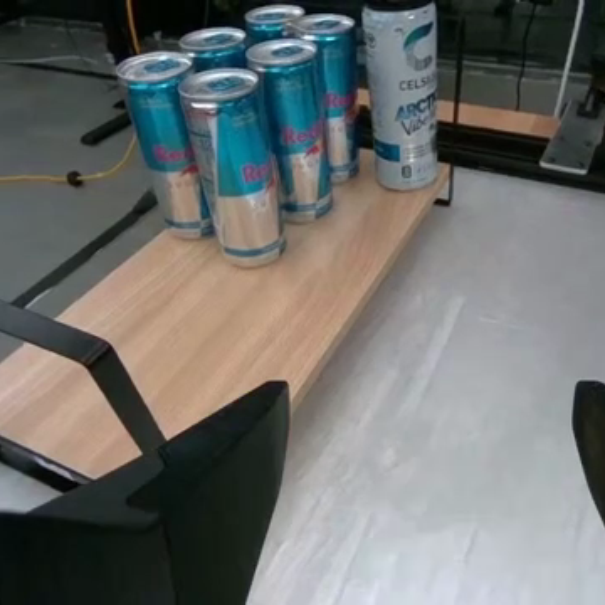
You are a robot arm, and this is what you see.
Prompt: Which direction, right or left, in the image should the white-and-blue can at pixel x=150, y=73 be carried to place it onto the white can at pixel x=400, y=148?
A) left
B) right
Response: B

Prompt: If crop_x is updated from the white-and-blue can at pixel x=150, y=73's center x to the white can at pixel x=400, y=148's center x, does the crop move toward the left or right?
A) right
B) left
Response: A

